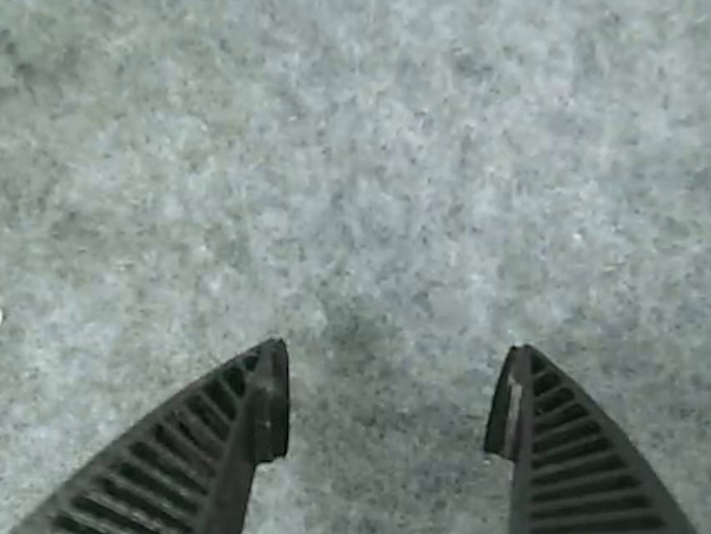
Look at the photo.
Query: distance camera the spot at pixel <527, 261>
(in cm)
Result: 13.8cm
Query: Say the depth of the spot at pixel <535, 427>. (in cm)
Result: 10.4cm
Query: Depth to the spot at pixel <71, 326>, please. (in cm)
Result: 13.7cm
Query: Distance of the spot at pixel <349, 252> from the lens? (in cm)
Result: 13.8cm
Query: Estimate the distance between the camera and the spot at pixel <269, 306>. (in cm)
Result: 13.7cm
